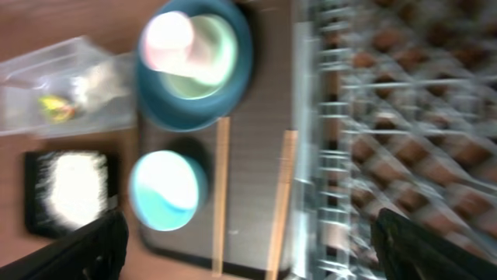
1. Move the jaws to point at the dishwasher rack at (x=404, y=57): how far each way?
Move the gripper 7.2 in to the right and 1.4 in up.
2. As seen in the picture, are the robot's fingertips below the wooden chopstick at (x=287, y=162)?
Yes.
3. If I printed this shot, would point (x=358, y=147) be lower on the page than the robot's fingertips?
No.
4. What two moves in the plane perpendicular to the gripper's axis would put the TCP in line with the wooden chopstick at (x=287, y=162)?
To line the gripper up with the wooden chopstick at (x=287, y=162) in its own frame, it should move 2.2 in to the right and 4.2 in down.
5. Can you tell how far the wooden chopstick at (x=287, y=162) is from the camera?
It's 13.9 in away.
